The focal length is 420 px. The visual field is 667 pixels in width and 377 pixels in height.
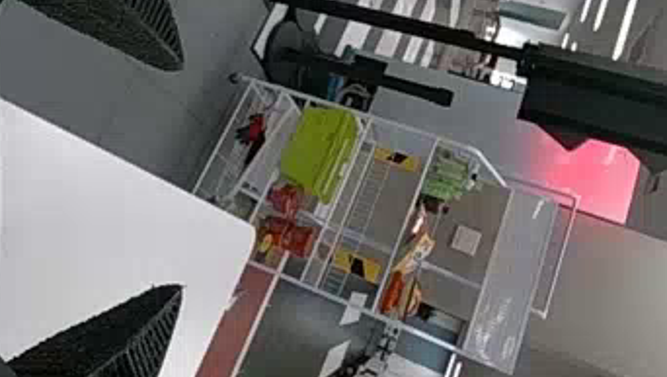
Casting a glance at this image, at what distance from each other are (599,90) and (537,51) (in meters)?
0.281

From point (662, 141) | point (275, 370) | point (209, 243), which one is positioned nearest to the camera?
point (209, 243)

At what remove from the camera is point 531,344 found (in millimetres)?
1982

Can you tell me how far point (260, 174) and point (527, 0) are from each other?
9.503m

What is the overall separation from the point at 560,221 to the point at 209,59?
5.923 ft

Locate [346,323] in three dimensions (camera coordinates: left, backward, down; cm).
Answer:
(-21.5, -694.3, 219.3)

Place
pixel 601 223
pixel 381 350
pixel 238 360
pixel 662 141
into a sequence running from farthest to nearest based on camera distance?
1. pixel 381 350
2. pixel 238 360
3. pixel 601 223
4. pixel 662 141

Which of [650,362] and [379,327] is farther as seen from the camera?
[379,327]

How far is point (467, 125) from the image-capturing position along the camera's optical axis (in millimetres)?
2347

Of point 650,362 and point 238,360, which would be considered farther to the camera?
point 238,360

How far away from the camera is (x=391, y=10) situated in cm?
350.2

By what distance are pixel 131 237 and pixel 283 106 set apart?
1.767 meters

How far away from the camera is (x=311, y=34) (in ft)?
7.432

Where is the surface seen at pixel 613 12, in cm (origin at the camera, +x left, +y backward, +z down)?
(-500.5, -719.4, -314.3)

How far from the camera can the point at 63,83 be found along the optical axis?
1154 mm

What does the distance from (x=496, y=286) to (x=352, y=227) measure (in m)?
0.886

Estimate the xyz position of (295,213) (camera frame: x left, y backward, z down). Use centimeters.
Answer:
(14.9, -169.7, 10.0)

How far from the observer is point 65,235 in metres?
0.326

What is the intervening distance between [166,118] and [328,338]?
16.743ft

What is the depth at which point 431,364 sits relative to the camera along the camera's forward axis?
9.828 m

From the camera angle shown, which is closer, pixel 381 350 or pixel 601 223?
pixel 601 223

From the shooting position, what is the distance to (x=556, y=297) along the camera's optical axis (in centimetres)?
200.8

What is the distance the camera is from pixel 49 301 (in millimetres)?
336
